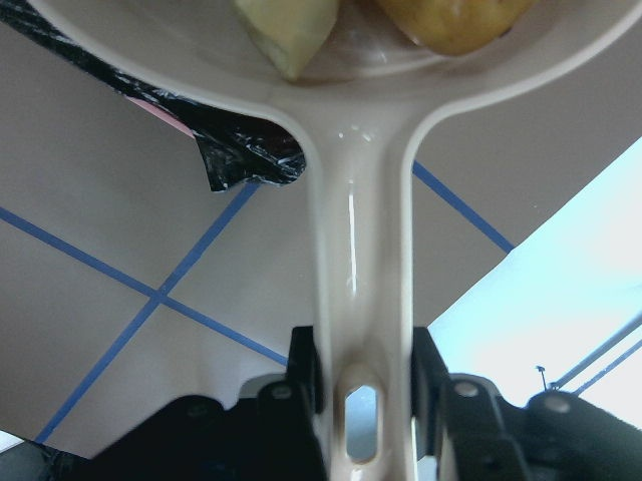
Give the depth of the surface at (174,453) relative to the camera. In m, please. 0.091m
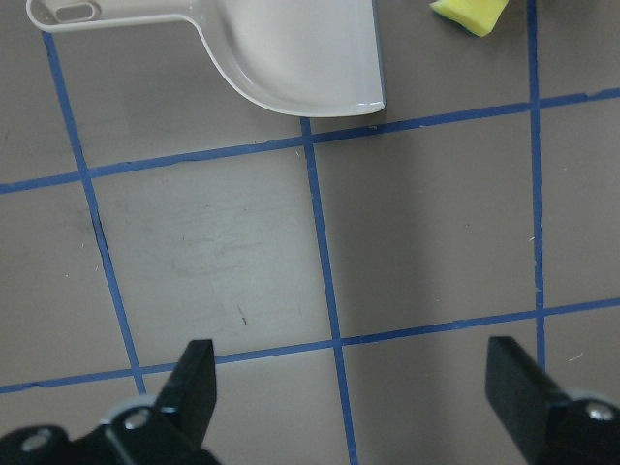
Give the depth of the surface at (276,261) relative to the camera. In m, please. 0.500m
